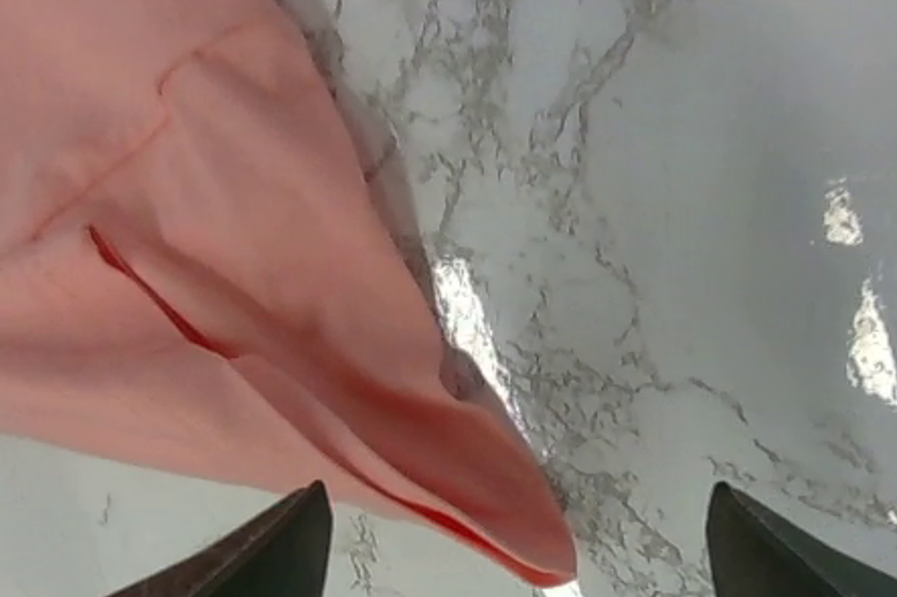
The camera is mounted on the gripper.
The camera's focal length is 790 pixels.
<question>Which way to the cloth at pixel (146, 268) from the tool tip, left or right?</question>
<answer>left</answer>
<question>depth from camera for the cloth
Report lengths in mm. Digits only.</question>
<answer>212</answer>
